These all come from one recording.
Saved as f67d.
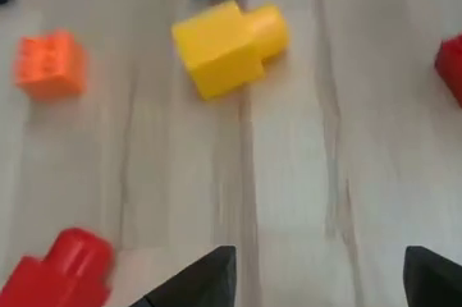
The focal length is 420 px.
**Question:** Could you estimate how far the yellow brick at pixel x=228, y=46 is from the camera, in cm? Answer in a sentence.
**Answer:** From the viewpoint of this photo, the yellow brick at pixel x=228, y=46 is 21.0 cm away.

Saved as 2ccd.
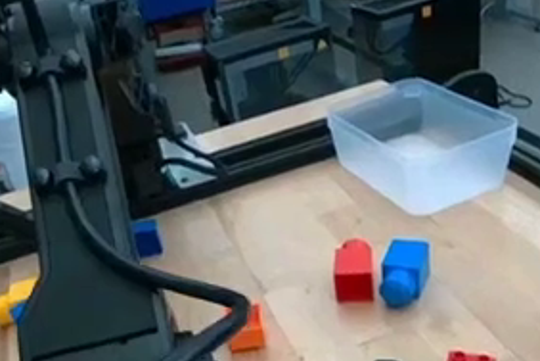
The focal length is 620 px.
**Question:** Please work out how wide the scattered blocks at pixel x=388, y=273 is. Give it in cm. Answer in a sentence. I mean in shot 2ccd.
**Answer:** The scattered blocks at pixel x=388, y=273 is roughly 4.0 cm across.

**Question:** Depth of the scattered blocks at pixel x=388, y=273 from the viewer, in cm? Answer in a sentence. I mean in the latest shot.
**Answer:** The scattered blocks at pixel x=388, y=273 appears at a camera distance of 51.1 cm.

